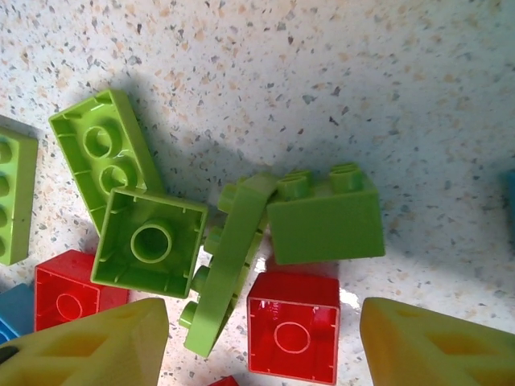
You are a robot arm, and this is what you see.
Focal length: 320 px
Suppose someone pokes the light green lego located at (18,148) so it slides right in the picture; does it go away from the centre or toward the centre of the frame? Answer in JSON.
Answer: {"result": "toward the centre"}
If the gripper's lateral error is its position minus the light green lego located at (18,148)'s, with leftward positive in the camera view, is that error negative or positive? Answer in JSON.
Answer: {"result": "negative"}
